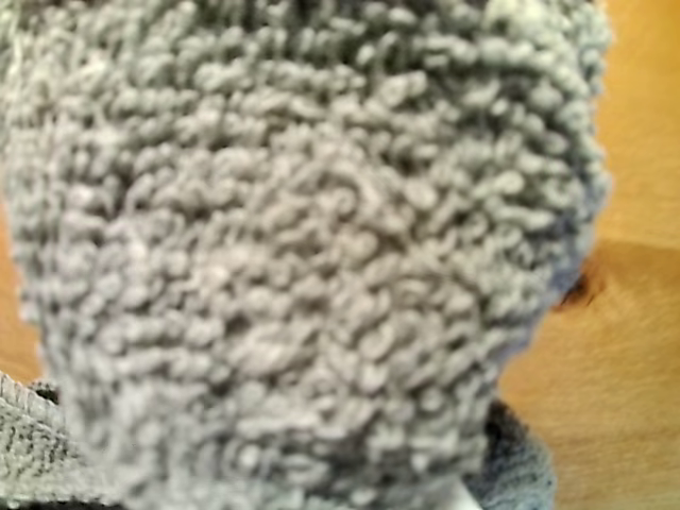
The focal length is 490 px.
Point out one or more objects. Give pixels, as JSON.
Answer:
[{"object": "cloth", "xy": [309, 244]}]

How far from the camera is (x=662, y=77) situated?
161 millimetres
